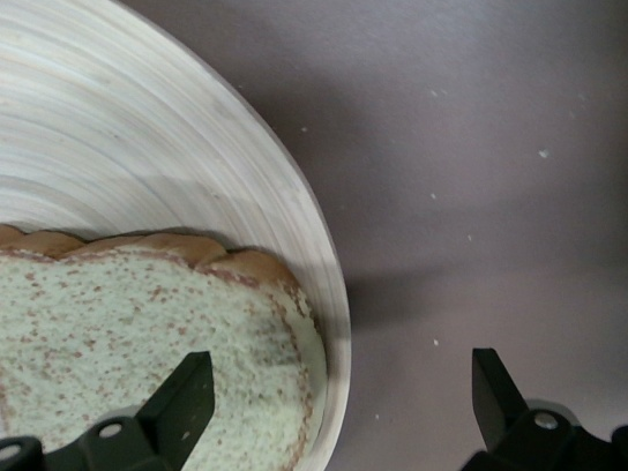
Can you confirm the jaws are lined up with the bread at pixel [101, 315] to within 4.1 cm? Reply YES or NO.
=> NO
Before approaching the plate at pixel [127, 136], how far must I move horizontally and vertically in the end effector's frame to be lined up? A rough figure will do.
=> 0.08 m to the left, 0.08 m up
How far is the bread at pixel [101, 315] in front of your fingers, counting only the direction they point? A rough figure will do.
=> 0.01 m
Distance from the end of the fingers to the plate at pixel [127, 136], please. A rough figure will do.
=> 0.12 m
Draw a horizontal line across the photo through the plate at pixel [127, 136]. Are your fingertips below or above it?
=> below
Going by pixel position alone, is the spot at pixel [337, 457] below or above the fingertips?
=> below
